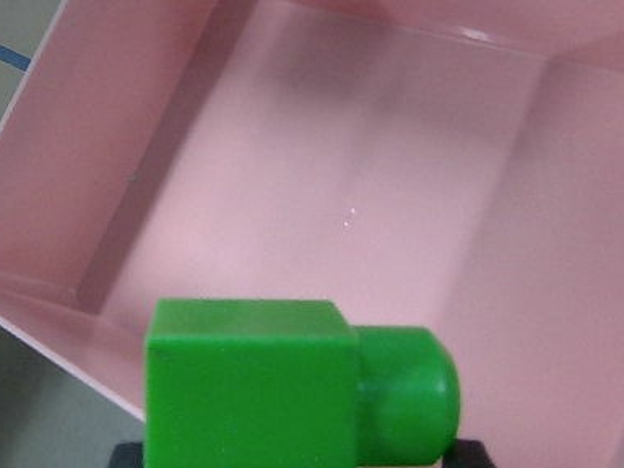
**What distance separates the spot at (44, 176) from the green block at (262, 442)? [centimetres] Leave out the unit.**
32

**the green block at (262, 442) vs the spot at (189, 119), which is further away**
spot at (189, 119)

**The spot at (91, 355) — depth? [centimetres] Leave out the unit.**
36

**how far apart the spot at (189, 119) and the spot at (242, 186)
[centimetres] Leave out the unit.**
6

**i need the depth for the spot at (463, 390)
[centimetres] Leave out the unit.**
36

**For this image, determine the depth of the spot at (62, 288). [centimetres] Leave out the unit.**
45

